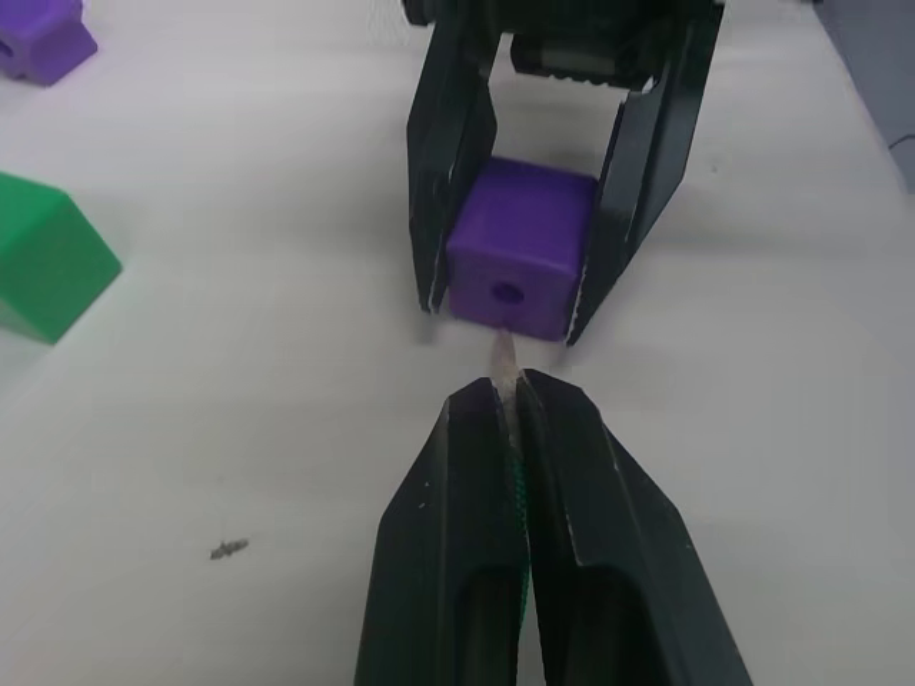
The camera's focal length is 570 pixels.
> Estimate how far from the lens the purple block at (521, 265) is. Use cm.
12.8 cm
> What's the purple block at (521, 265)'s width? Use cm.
3.0 cm
